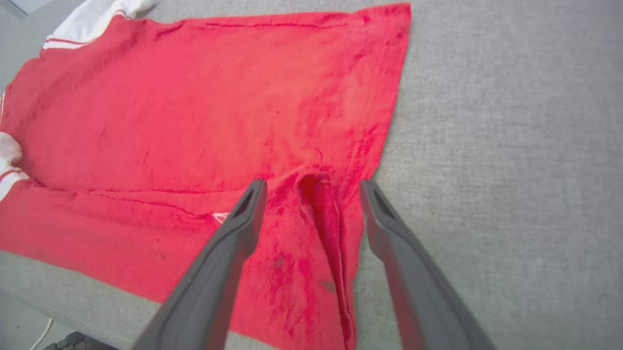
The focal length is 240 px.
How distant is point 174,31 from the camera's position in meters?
0.230

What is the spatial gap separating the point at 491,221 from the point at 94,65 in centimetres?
36.8

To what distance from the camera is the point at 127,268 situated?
15.8cm

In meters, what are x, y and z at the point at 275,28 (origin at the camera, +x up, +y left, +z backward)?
(0.121, 0.029, -0.199)

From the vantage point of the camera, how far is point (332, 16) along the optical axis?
0.614ft

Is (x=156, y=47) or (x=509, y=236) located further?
(x=156, y=47)

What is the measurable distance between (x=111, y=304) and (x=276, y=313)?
122 millimetres

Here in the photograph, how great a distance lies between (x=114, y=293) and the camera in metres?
0.159

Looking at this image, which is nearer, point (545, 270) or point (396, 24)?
point (545, 270)

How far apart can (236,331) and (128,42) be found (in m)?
0.286

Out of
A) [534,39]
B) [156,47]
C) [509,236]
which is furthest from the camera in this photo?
[156,47]

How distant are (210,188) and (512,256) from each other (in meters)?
0.180

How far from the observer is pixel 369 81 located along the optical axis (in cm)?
15.9

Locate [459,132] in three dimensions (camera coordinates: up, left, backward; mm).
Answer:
(23, -88, -138)

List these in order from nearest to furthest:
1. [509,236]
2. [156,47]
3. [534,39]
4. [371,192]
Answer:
[371,192], [509,236], [534,39], [156,47]

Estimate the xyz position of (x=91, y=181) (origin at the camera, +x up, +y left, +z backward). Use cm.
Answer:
(-0.8, 17.7, -18.6)

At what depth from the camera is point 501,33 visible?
15.6 cm

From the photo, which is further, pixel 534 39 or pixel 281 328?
pixel 534 39

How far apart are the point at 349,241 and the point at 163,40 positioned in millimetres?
255

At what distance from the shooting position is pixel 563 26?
0.491 feet

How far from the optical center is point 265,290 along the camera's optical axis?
0.134m

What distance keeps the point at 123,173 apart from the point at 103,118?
68 mm

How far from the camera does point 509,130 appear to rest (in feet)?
0.437
